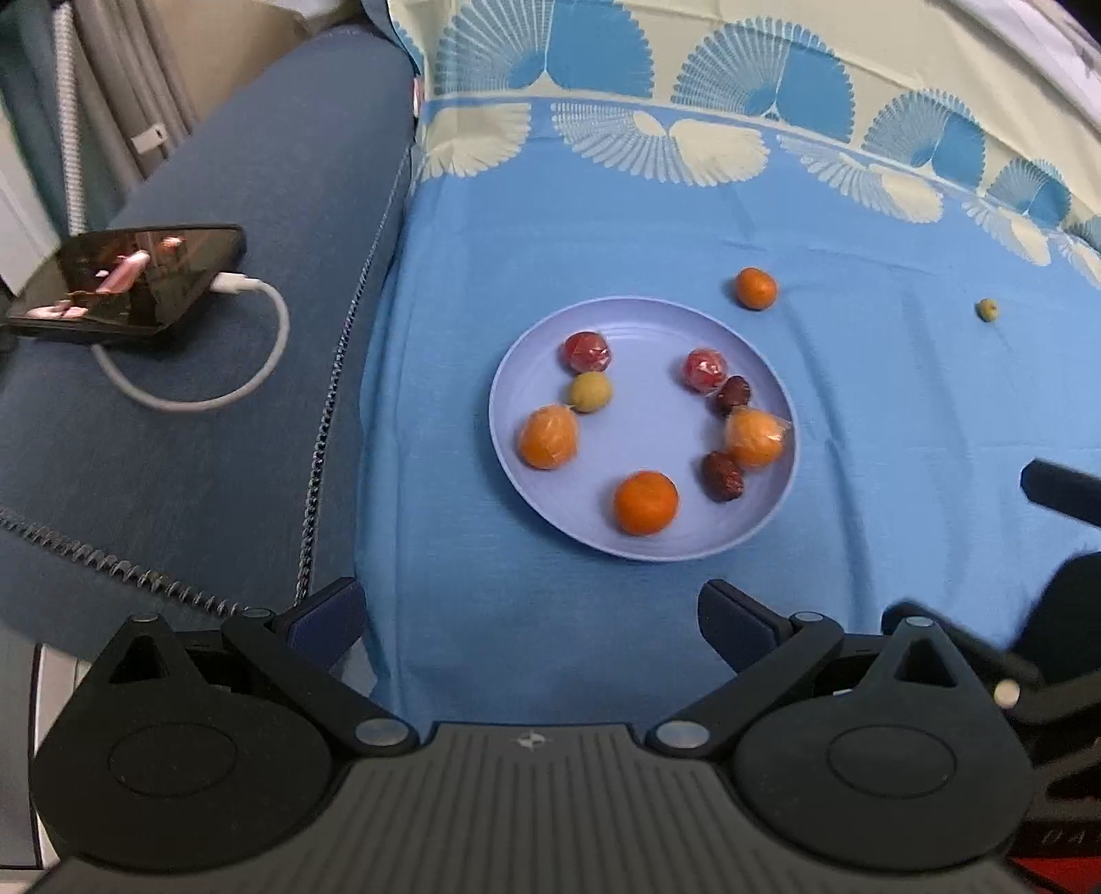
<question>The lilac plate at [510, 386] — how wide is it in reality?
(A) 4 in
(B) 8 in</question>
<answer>B</answer>
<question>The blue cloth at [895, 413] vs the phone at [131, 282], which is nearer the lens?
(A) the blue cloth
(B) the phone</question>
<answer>B</answer>
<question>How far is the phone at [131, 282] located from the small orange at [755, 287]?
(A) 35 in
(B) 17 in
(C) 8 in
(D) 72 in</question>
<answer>B</answer>
